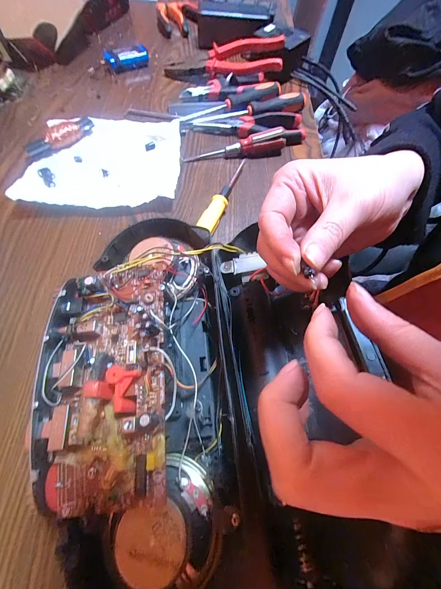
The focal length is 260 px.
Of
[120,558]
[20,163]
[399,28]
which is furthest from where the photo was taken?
[399,28]

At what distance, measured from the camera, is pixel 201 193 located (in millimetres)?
324

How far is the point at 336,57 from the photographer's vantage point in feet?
4.788

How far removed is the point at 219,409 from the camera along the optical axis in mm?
182

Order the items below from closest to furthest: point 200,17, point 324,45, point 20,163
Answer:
point 20,163 < point 200,17 < point 324,45

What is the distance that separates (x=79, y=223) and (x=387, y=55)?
69.3cm

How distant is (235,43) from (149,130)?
21.0cm

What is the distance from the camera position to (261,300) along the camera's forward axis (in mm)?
214

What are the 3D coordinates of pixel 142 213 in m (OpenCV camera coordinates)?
(-0.092, -0.095, 0.302)

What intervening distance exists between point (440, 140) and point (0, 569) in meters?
0.468

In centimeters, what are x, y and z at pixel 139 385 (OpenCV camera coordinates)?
(-5.1, 5.7, 16.3)

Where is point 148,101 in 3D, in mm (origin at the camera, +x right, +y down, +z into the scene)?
(-110, -296, 395)

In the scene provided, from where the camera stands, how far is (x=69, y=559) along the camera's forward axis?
0.137m

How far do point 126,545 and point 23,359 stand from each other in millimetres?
169

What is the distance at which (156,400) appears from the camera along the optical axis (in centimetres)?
15.7

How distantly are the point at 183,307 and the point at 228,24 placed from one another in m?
0.538

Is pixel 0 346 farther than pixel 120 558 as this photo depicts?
Yes

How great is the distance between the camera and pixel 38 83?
39.7cm

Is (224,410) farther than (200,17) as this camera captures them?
No

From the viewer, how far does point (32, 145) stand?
0.322 m

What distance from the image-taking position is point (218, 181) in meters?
0.338

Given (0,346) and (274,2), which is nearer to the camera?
(0,346)

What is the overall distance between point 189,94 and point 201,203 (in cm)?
20.8
